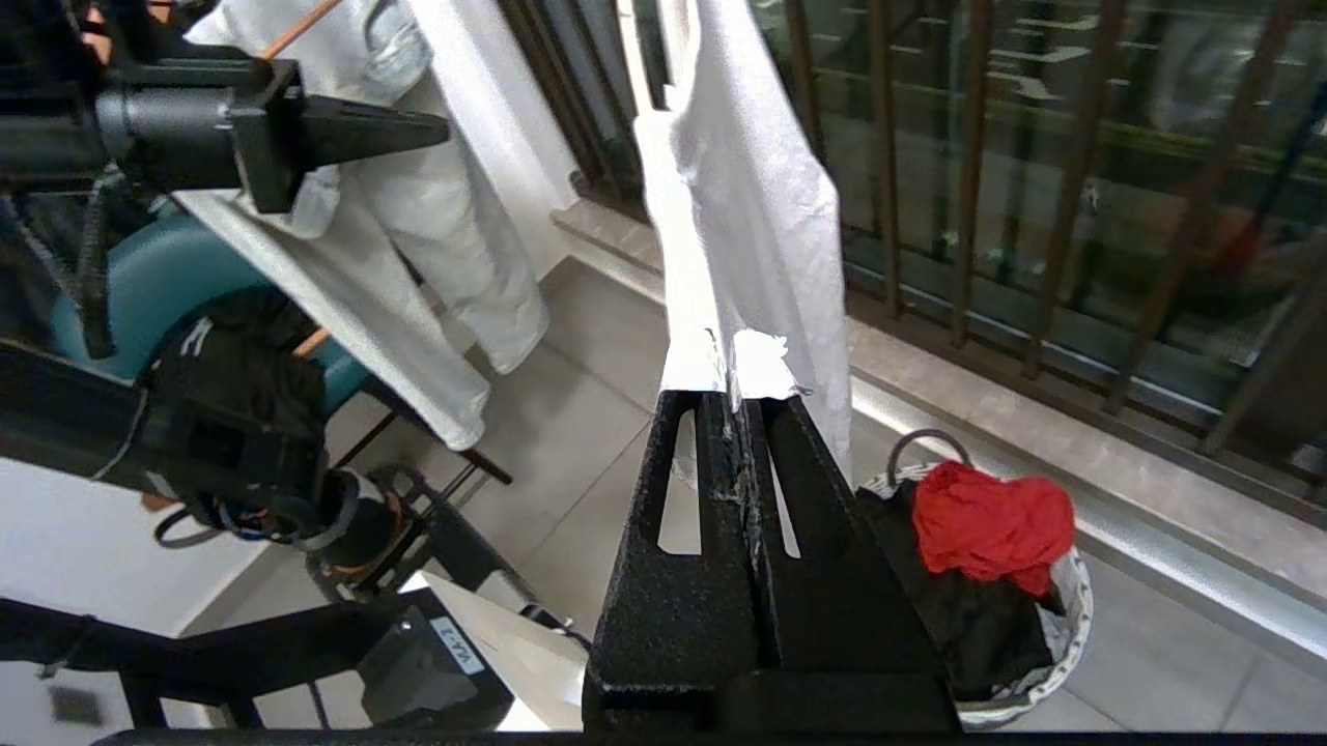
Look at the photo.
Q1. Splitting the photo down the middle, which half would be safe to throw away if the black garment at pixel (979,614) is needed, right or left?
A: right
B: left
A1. B

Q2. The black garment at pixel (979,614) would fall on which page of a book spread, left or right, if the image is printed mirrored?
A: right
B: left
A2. B

